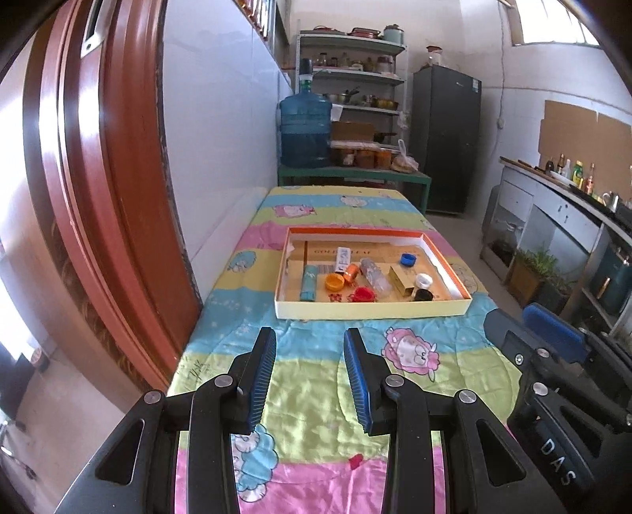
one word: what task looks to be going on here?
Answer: Sorting
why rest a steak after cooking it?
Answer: So it keeps its juices
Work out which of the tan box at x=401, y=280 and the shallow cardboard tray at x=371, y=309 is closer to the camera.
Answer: shallow cardboard tray
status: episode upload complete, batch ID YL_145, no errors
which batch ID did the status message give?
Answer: The batch ID is YL_145.
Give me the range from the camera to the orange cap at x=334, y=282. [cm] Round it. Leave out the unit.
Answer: 39
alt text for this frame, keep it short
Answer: Gripper facing a tray of small items
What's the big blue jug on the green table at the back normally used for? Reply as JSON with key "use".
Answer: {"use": "storing and dispensing drinking water"}
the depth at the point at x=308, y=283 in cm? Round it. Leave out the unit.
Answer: 38
